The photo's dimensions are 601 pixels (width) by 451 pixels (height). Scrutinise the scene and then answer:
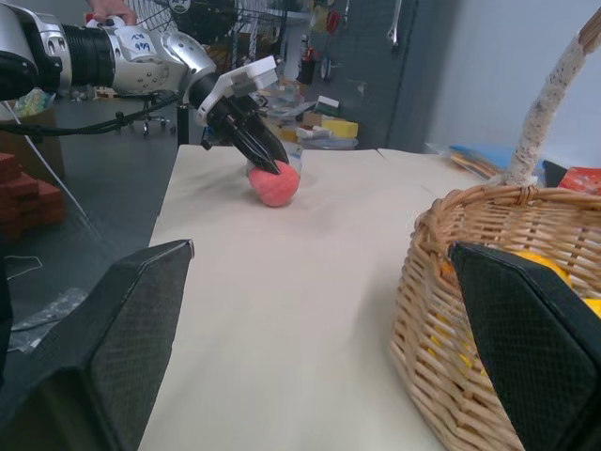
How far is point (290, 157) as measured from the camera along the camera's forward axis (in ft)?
1.63

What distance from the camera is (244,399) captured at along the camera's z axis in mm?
218

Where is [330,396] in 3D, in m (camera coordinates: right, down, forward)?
(0.021, 0.105, 0.225)

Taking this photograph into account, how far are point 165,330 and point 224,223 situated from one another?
1.125 ft

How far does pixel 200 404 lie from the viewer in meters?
0.21

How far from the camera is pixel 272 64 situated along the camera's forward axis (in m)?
0.39

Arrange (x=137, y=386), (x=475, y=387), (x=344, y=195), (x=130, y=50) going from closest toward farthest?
(x=137, y=386)
(x=475, y=387)
(x=130, y=50)
(x=344, y=195)

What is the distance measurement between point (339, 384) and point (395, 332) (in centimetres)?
5.0

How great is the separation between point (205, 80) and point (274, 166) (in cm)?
12.2

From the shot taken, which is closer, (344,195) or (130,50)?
(130,50)

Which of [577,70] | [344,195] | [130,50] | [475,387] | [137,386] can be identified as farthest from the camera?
[344,195]

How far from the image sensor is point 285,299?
0.31m

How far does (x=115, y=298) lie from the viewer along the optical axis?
0.208ft

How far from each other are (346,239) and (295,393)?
209mm

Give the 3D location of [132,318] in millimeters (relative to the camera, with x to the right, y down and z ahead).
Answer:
(-29, 17, 65)

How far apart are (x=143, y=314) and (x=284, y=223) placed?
0.36 metres

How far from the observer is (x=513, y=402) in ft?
0.24

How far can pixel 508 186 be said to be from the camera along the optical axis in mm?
286

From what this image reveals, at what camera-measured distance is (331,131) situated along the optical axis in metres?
1.38

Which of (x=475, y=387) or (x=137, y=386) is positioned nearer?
(x=137, y=386)

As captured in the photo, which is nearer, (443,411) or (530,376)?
(530,376)

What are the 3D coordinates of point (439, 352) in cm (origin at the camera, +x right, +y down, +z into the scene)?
(7.5, 6.8, 19.3)

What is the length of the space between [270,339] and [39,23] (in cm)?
33.5
